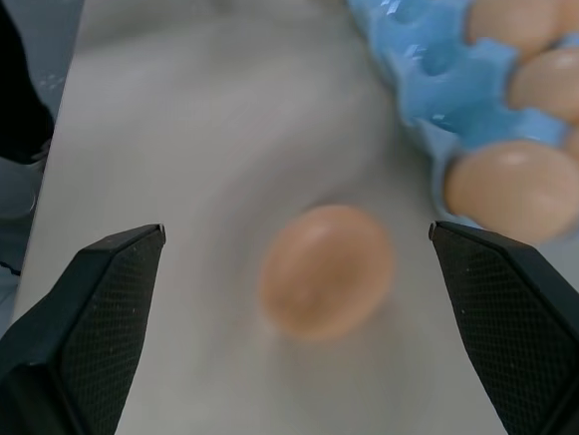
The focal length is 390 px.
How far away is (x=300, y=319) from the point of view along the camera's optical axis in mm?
149

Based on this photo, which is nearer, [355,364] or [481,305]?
[481,305]

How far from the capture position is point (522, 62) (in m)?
0.202

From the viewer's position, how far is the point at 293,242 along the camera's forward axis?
166 millimetres

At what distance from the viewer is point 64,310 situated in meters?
0.059

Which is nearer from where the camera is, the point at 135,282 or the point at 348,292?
the point at 135,282

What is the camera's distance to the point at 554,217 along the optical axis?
0.145 meters

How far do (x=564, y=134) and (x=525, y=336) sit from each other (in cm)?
14.3

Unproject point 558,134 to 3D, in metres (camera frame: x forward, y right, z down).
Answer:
(0.172, 0.117, -0.036)

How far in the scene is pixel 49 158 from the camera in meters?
0.216

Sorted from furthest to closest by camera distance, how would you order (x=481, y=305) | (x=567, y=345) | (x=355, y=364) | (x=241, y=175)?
(x=241, y=175)
(x=355, y=364)
(x=481, y=305)
(x=567, y=345)

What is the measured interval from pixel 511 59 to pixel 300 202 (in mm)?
123

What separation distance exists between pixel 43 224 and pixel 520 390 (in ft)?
0.670

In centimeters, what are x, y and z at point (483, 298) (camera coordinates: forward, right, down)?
(8.0, 3.9, 1.6)

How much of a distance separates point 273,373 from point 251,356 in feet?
0.033

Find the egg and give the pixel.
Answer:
(326, 269)

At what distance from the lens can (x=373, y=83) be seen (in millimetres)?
248

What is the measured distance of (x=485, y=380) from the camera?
0.079 meters
